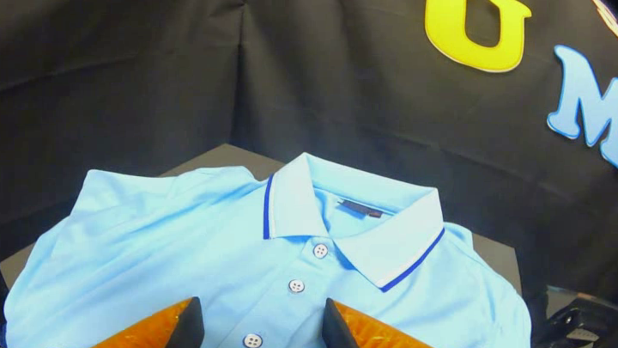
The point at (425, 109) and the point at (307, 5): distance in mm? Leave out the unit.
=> 437
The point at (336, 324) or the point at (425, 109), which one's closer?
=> point at (336, 324)
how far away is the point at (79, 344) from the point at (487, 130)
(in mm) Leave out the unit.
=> 846
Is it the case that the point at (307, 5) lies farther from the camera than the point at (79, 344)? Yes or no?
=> Yes
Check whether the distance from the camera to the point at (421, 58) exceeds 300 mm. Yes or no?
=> Yes
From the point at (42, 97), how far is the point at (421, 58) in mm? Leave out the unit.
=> 863
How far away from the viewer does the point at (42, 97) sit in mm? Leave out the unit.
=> 334
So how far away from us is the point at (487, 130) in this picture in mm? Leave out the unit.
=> 627
